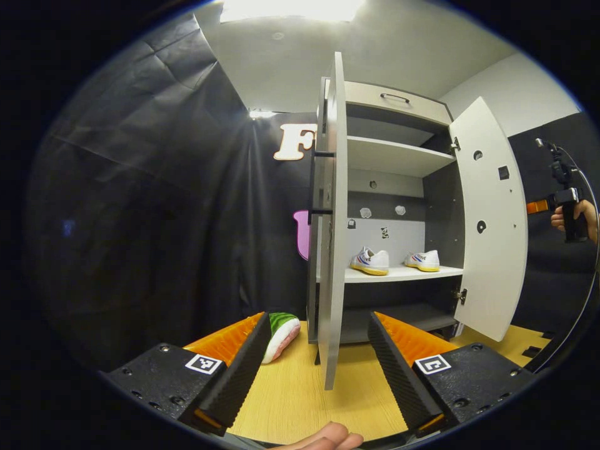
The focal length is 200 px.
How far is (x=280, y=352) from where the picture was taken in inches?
18.77

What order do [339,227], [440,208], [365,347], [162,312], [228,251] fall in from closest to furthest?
[339,227]
[162,312]
[365,347]
[440,208]
[228,251]

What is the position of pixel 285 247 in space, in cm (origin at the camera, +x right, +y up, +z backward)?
(-7.8, -14.2, -109.0)

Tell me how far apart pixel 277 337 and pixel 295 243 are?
0.654 metres

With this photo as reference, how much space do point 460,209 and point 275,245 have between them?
90.5 centimetres

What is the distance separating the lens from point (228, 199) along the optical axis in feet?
3.296

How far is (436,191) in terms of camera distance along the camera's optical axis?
0.660 m

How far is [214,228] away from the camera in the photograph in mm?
883

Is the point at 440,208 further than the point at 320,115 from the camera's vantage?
Yes

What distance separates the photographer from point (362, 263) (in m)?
0.549

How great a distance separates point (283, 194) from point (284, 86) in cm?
131.5

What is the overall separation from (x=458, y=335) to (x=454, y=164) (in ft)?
2.431

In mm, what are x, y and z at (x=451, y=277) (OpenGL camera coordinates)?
(515, -207, -519)

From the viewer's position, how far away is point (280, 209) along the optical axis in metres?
1.102

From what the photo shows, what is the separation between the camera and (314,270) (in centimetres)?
47.3

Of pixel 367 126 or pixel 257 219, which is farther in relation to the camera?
pixel 257 219

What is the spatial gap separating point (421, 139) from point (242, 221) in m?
1.018

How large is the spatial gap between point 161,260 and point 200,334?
0.426 m

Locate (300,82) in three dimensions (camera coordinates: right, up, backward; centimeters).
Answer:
(-4.2, 152.9, -144.1)

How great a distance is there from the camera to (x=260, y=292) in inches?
42.18

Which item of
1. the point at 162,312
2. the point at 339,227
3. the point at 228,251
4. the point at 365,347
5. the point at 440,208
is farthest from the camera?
the point at 228,251

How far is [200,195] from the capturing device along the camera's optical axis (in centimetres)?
71.4

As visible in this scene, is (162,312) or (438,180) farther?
(438,180)
